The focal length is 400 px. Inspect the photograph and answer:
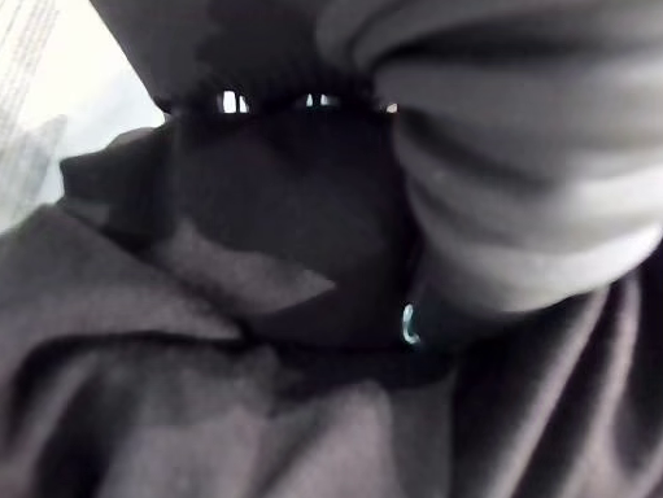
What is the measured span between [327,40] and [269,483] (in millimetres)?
71

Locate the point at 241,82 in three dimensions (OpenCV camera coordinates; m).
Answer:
(-0.018, -0.034, 0.083)

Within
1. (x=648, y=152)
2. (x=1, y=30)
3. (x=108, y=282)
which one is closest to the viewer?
(x=648, y=152)

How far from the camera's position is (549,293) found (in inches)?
2.72

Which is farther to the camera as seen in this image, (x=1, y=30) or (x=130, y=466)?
(x=1, y=30)

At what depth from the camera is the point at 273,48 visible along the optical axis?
74 millimetres

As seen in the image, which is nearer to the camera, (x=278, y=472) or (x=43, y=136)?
(x=278, y=472)

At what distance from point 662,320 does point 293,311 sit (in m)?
0.063

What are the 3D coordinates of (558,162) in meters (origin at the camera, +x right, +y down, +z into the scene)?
(0.026, -0.010, 0.047)

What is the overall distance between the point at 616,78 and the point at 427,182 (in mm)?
28

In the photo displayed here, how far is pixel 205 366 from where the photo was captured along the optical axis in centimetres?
6.6

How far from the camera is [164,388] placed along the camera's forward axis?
0.203 ft

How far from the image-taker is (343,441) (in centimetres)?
6.6

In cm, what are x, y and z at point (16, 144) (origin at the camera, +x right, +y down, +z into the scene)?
(-33.7, -11.1, 43.1)

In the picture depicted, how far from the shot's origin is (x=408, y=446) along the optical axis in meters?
0.074

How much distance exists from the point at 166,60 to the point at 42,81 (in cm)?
52.1

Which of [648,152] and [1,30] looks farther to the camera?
[1,30]

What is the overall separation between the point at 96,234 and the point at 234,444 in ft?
0.143

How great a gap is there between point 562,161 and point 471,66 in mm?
15

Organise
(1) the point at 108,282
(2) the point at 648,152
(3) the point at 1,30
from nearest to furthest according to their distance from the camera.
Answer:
(2) the point at 648,152 → (1) the point at 108,282 → (3) the point at 1,30

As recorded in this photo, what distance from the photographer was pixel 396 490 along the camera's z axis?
71 millimetres

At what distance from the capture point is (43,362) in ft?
0.202

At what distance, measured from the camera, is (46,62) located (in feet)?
1.569
